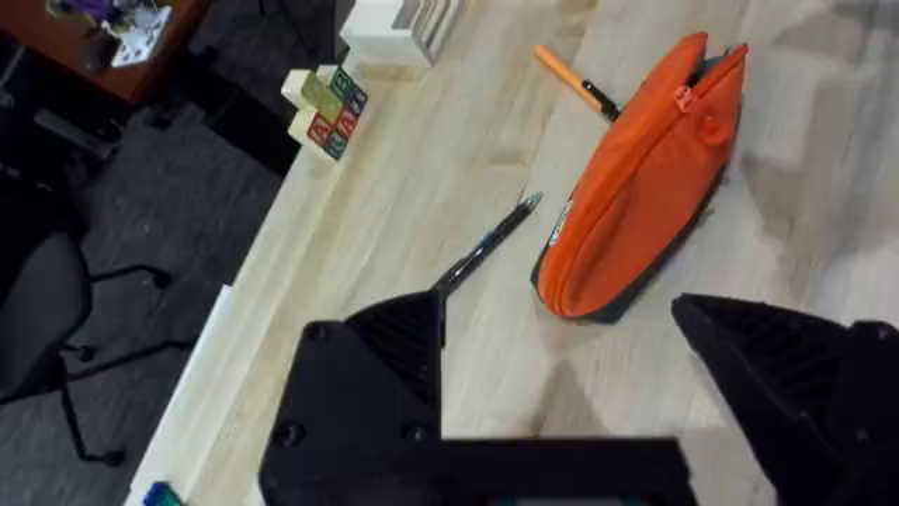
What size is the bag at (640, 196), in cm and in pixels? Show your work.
Actual size ~ 21.3 cm
Endpoints: (573, 318), (716, 58)
Size in the image = sqrt((716 - 573)**2 + (318 - 58)**2) = 297 px
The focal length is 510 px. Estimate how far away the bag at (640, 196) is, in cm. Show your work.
Distance = focal length * actual size / size in the image = 510 * 21.3 / 297 = 36.6 cm
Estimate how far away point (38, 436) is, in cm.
216.5
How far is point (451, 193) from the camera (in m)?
0.511
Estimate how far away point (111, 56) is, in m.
1.277
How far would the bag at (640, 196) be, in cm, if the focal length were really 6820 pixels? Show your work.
Distance = focal length * actual size / size in the image = 6820 * 21.3 / 297 = 489.1 cm
